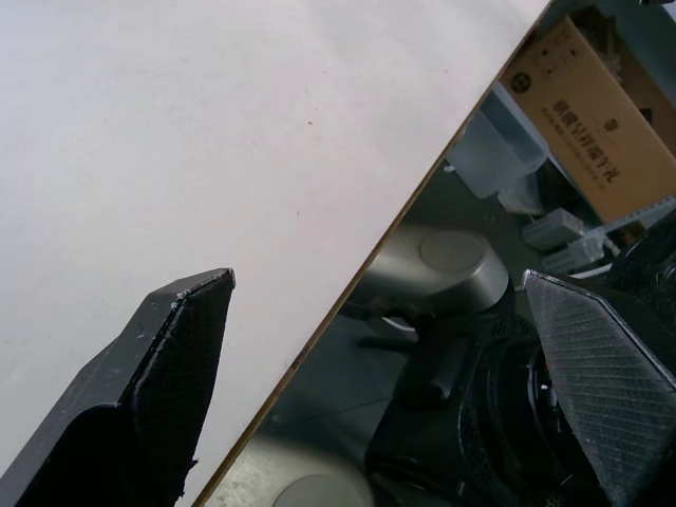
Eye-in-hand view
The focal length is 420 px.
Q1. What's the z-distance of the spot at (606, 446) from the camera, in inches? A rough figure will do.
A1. ~3 inches

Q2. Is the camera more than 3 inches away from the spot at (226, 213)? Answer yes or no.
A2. yes

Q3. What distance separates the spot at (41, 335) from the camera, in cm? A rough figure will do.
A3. ~11 centimeters

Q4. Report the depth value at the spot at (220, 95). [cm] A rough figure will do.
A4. ~17 centimeters

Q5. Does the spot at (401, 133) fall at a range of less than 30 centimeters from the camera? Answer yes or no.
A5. yes

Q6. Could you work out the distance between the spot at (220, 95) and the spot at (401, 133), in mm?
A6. ~93 millimeters

